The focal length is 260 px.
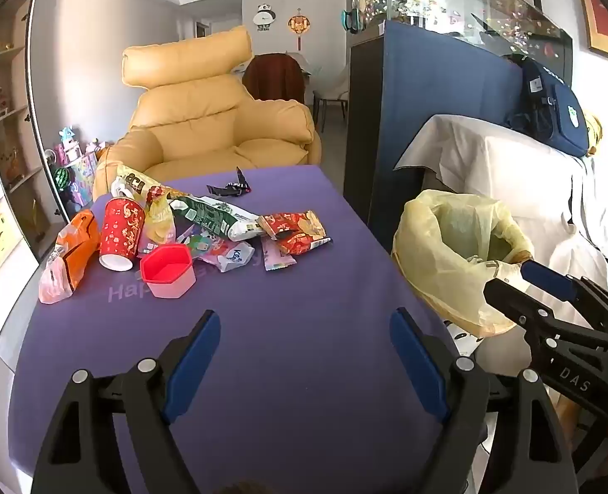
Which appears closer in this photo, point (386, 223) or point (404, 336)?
point (404, 336)

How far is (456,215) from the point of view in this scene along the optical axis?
379 mm

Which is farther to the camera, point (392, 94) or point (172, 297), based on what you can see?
point (392, 94)

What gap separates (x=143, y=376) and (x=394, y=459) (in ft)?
0.64

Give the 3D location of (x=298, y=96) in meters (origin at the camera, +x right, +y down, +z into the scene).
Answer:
(-0.043, -1.323, 1.979)

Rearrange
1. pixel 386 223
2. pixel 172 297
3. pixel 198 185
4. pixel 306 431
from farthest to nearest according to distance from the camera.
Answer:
pixel 386 223, pixel 198 185, pixel 172 297, pixel 306 431

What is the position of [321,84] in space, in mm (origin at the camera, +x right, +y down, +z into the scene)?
(266, -2444, 3304)

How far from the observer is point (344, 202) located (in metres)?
0.45

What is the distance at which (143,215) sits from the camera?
315 millimetres

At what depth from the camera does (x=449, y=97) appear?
0.58m

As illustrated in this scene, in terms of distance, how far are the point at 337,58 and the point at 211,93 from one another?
3651 mm

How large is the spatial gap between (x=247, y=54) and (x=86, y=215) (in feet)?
3.66

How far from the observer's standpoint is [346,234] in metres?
0.37

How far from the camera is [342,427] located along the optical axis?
0.17 metres

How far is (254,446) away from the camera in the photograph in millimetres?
154

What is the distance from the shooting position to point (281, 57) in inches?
67.45

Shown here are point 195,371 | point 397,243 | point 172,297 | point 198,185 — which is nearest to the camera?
point 195,371

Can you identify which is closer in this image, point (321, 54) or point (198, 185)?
point (198, 185)

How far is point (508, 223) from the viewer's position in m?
0.35

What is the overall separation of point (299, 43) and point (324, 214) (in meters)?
4.41

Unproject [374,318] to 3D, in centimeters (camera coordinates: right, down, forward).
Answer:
(7.5, 7.5, 25.7)

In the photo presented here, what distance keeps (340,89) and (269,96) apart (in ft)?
4.03

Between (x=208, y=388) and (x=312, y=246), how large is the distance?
0.675 feet
